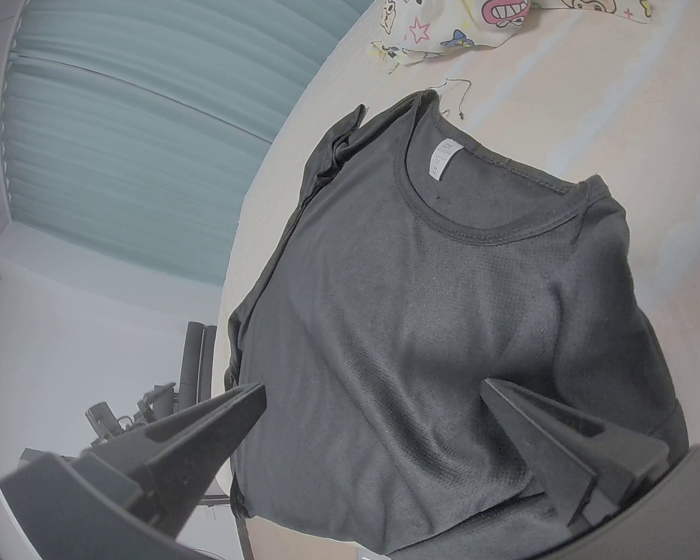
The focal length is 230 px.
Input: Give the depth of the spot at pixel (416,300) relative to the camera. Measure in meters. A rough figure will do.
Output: Roughly 0.14 m.
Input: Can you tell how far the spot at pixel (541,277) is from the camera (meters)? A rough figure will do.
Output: Roughly 0.09 m.
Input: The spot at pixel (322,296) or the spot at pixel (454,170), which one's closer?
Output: The spot at pixel (454,170).
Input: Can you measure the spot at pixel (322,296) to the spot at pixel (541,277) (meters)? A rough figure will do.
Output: Roughly 0.19 m.
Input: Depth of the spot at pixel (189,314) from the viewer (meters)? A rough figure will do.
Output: Roughly 2.03 m.
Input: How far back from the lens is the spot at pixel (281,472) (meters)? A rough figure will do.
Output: Roughly 0.22 m.
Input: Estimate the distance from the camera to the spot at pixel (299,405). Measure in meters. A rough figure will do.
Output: Roughly 0.22 m.
